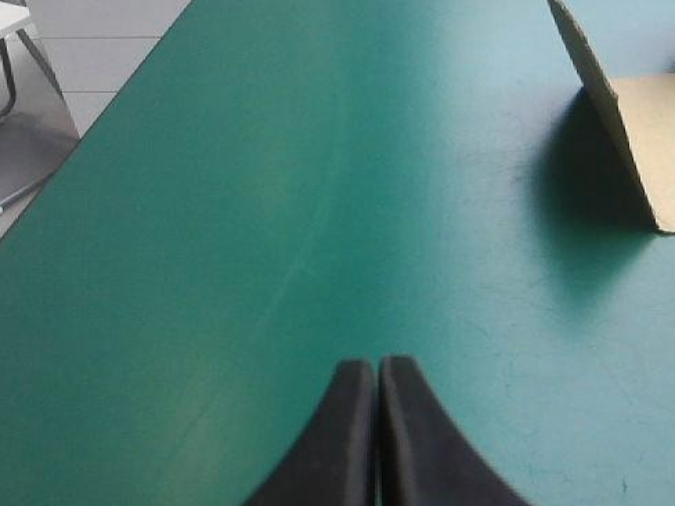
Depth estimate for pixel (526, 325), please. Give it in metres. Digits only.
0.354

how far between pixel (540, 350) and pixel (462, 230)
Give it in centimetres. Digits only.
9.9

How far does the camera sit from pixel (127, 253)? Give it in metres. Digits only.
0.429

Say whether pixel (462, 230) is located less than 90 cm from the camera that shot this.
yes

